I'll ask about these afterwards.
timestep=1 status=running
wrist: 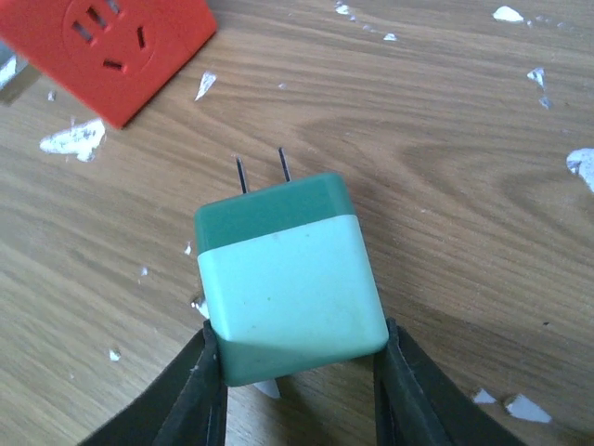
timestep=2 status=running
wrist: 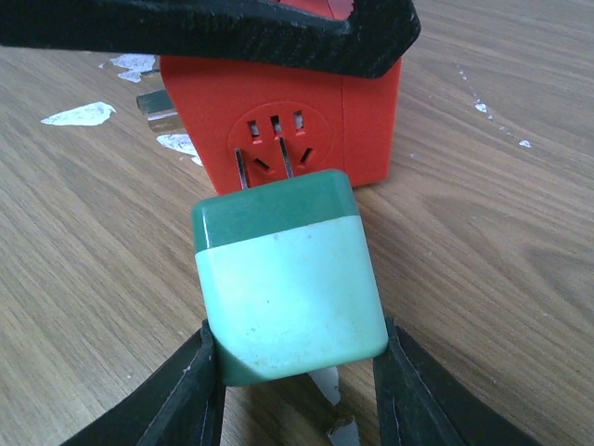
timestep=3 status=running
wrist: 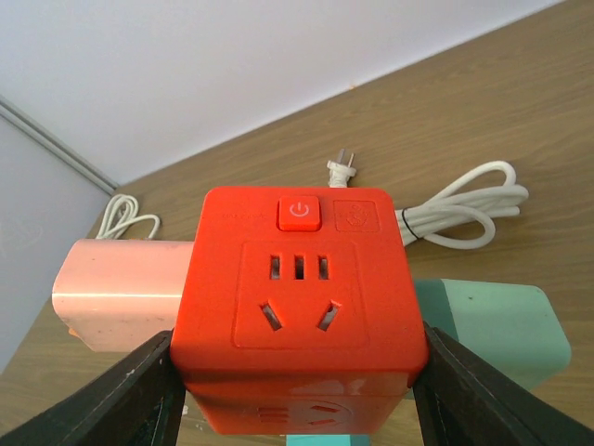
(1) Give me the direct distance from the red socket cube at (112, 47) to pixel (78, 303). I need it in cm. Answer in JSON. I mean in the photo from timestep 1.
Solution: {"answer_cm": 9.0}
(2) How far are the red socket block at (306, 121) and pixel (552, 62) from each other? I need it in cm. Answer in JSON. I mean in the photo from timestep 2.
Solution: {"answer_cm": 13.1}
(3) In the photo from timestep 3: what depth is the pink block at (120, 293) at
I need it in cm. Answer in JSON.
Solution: {"answer_cm": 10.5}
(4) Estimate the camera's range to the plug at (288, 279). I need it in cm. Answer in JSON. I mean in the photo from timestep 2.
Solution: {"answer_cm": 8.1}
